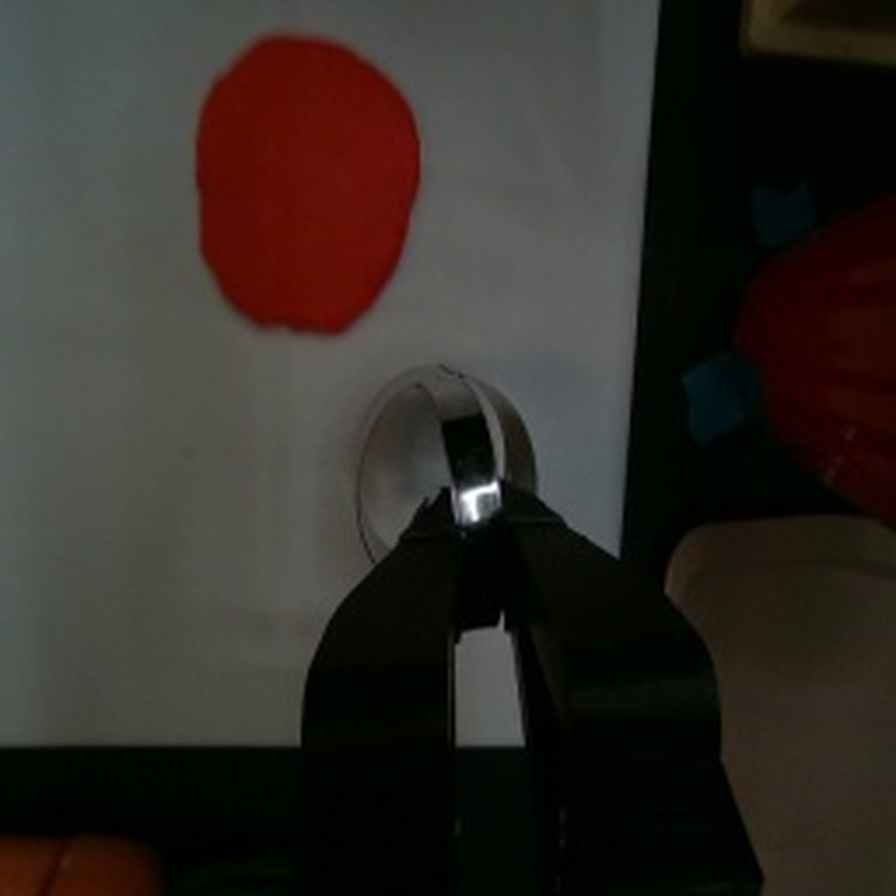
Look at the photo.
Input: Would the red dough make it through a 50 mm-wide passage? Write 1 for yes and 0 for no.
Output: 0
Input: What's the z-distance of the white board from the camera? Tell me briefly.
Output: About 210 mm.
Input: Find the depth of the red dough. Tell me briefly.
Output: 199 mm from the camera.
